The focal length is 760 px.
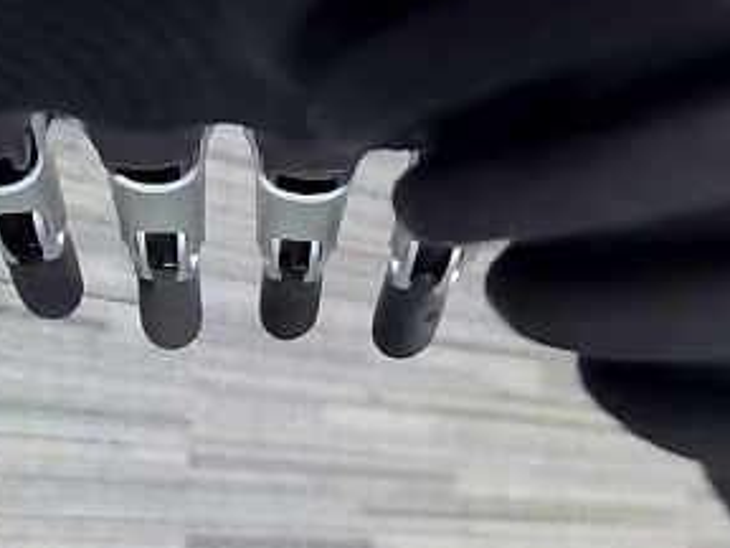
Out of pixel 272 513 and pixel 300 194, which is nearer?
pixel 300 194

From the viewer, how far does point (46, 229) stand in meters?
0.159

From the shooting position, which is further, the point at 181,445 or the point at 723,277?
the point at 181,445

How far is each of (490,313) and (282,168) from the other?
2.327ft

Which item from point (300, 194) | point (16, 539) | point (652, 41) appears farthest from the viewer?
point (16, 539)

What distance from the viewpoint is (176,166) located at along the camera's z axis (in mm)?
148

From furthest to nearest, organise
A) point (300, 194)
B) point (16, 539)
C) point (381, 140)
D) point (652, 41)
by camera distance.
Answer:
point (16, 539) > point (300, 194) > point (381, 140) > point (652, 41)

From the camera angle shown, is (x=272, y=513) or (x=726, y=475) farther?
(x=272, y=513)

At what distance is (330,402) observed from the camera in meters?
0.708

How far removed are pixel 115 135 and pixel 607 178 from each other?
0.281 feet

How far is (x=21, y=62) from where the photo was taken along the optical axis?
0.100 metres

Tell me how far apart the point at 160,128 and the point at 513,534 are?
0.735 metres

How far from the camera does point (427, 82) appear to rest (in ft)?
0.262

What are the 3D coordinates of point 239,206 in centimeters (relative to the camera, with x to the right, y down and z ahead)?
(-11.8, -5.9, 72.4)

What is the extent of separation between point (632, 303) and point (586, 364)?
20 millimetres

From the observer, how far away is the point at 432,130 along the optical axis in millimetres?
89

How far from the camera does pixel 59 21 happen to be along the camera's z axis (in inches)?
3.68

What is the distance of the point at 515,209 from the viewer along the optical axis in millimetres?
84

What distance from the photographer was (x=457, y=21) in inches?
2.93

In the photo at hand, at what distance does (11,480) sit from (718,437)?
57.7 centimetres

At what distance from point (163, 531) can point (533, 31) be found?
603 mm

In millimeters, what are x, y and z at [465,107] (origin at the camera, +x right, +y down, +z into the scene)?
(10, -16, 83)

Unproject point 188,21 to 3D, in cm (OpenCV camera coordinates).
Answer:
(-2.1, -2.8, 9.3)
